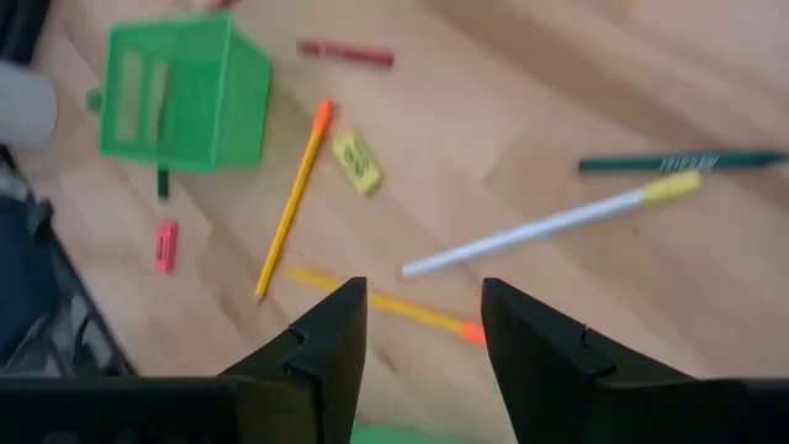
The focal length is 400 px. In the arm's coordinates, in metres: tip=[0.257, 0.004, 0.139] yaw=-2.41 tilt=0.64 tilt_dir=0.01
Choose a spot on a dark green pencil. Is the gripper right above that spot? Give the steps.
Dark green pencil: at (682, 160)
Going straight down, the gripper lands at: (529, 266)
Offset right in the picture ≈ 0.076 m
Offset up in the picture ≈ 0.056 m
Picture right, in the arm's axes = (cos(yaw), sin(yaw)) = (cos(-2.41), sin(-2.41)) = (-0.744, -0.668)
Picture up, in the arm's axes = (-sin(yaw), cos(yaw)) = (0.668, -0.744)
Move = offset right * picture right + offset up * picture up = 0.076 * (-0.744, -0.668) + 0.056 * (0.668, -0.744) = (-0.019, -0.092) m
Goal = tip + move = (0.257, 0.004) + (-0.019, -0.092) = (0.238, -0.088) m
Distance to move = sqrt((-0.019)^2 + (-0.092)^2) = 0.094 m
Lined up (within 0.02 m)? 0.094 >= 0.02, so no
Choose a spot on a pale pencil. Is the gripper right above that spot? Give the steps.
Pale pencil: at (549, 226)
Going straight down, the gripper lands at: (529, 266)
Offset right in the picture ≈ 0.012 m
Offset up in the picture ≈ 0.024 m
Picture right, in the arm's axes = (cos(yaw), sin(yaw)) = (cos(-2.41), sin(-2.41)) = (-0.744, -0.668)
Picture up, in the arm's axes = (-sin(yaw), cos(yaw)) = (0.668, -0.744)
Move = offset right * picture right + offset up * picture up = 0.012 * (-0.744, -0.668) + 0.024 * (0.668, -0.744) = (0.007, -0.026) m
Goal = tip + move = (0.257, 0.004) + (0.007, -0.026) = (0.264, -0.022) m
Distance to move = sqrt(0.007^2 + (-0.026)^2) = 0.027 m
Lined up (within 0.02 m)? 0.027 >= 0.02, so no
